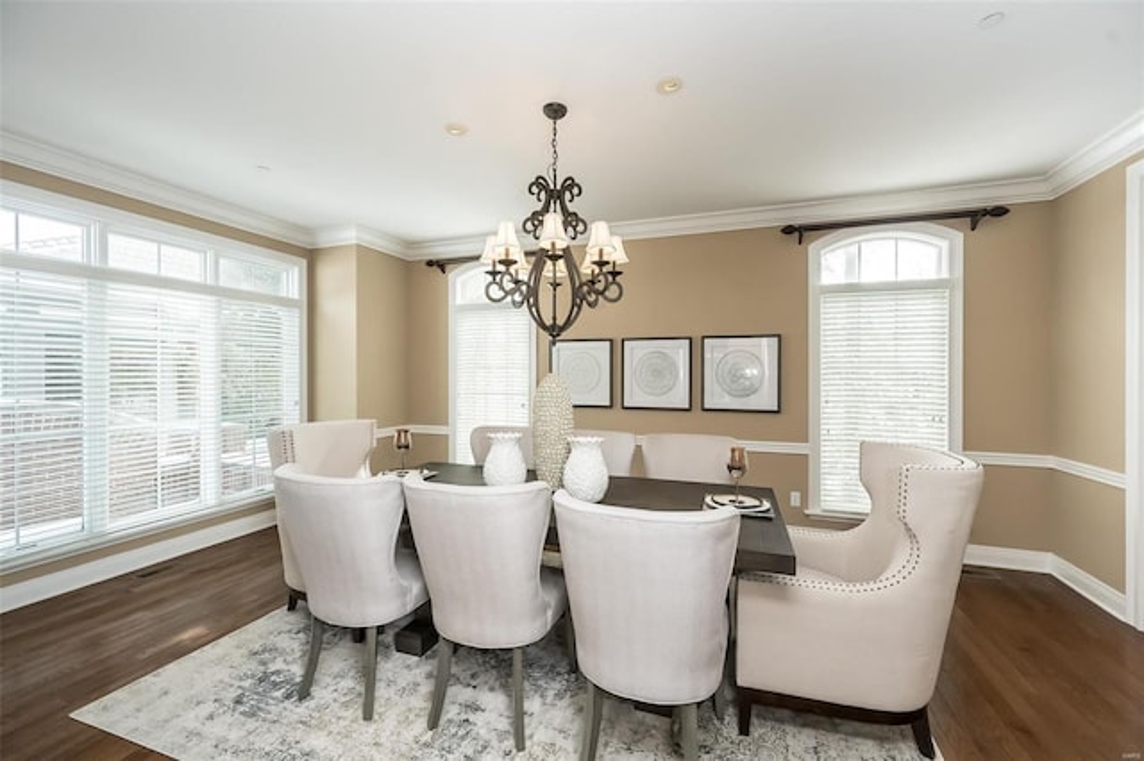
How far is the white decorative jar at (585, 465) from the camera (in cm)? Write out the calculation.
Edge pixels: (585, 434), (585, 501)
Physical size ≈ 30.3 cm
Size in pixels = 501 - 434 = 67 px
Focal length ≈ 510 px
Depth = focal length * physical size / size in pixels = 510 * 30.3 / 67 = 230.6 cm
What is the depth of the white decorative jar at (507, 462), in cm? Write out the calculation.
Edge pixels: (504, 431), (504, 486)
Physical size ≈ 26.2 cm
Size in pixels = 486 - 431 = 55 px
Depth = focal length * physical size / size in pixels = 510 * 26.2 / 55 = 242.9 cm
